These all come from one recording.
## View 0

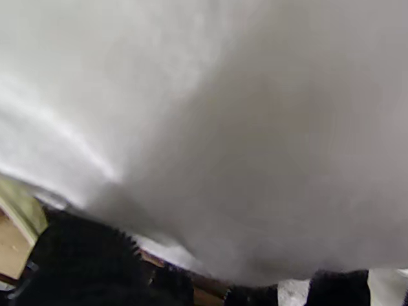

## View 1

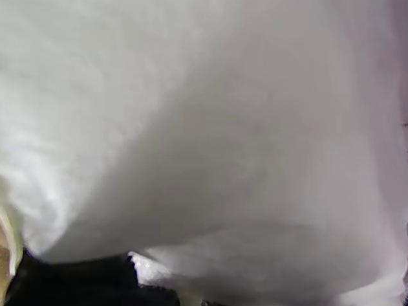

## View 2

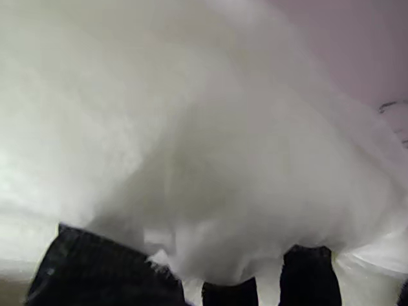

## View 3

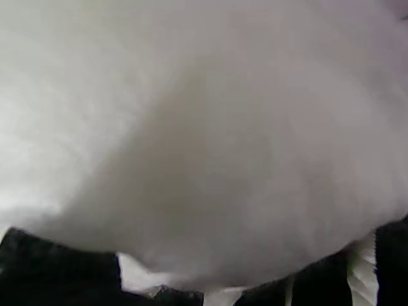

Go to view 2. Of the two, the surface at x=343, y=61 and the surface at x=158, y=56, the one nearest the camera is the surface at x=158, y=56.
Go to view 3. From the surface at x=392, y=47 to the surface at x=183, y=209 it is 3 in.
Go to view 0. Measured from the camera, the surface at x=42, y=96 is 3 in away.
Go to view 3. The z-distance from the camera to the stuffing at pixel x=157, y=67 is 3 in.
